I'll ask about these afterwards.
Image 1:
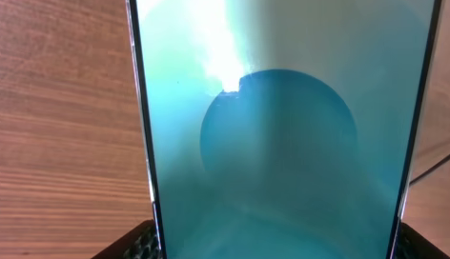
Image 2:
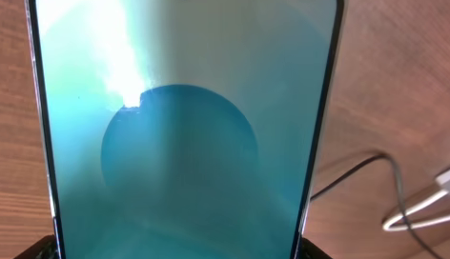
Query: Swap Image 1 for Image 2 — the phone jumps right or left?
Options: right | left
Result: left
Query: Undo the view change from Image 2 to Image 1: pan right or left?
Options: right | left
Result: right
